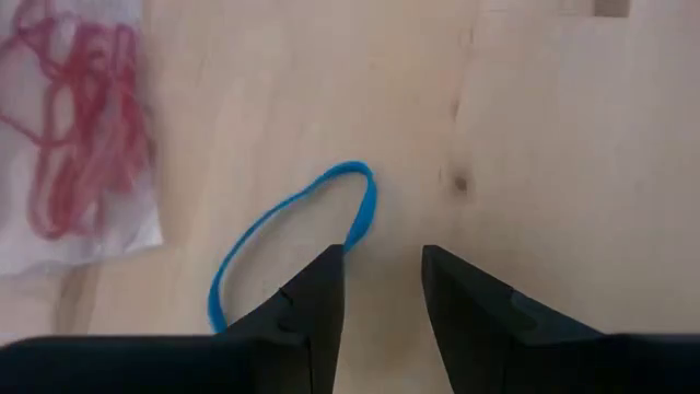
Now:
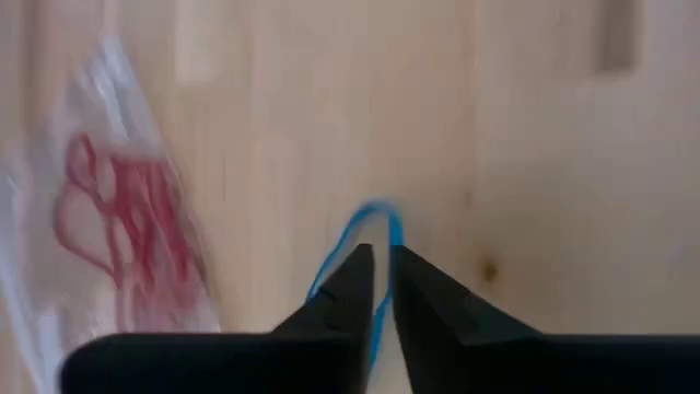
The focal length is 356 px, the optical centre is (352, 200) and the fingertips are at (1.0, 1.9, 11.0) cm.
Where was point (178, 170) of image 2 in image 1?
[150, 49]
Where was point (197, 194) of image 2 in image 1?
[165, 75]
